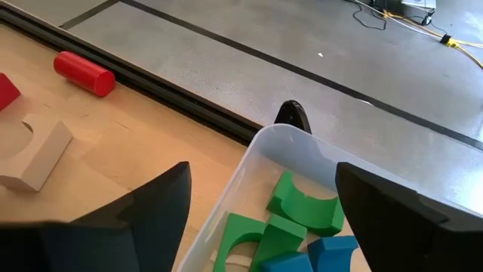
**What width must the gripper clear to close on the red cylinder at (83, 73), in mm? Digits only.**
31

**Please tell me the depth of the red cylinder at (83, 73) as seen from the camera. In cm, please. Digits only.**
26.8

